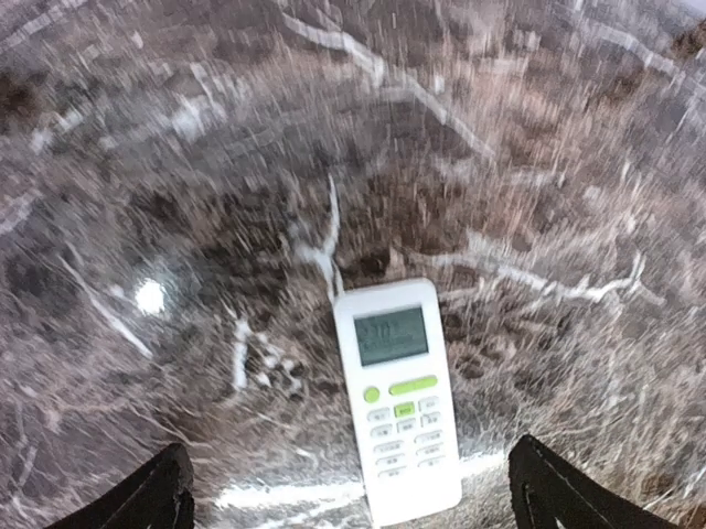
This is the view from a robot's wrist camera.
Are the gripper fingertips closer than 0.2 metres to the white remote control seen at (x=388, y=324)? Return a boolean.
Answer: True
